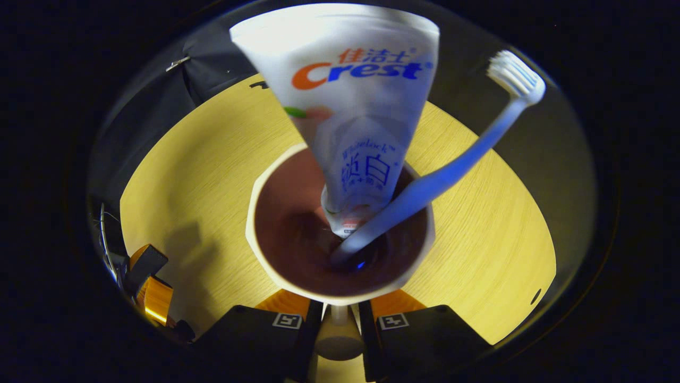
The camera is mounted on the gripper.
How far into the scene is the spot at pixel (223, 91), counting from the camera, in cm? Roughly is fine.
About 29 cm.
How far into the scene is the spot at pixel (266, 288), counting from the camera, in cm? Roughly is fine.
About 14 cm.
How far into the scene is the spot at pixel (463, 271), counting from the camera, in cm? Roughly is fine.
About 14 cm.
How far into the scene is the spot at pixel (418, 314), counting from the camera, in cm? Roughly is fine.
About 6 cm.
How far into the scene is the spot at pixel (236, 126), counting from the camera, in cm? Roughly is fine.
About 23 cm.
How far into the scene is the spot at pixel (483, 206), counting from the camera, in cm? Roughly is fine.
About 17 cm.
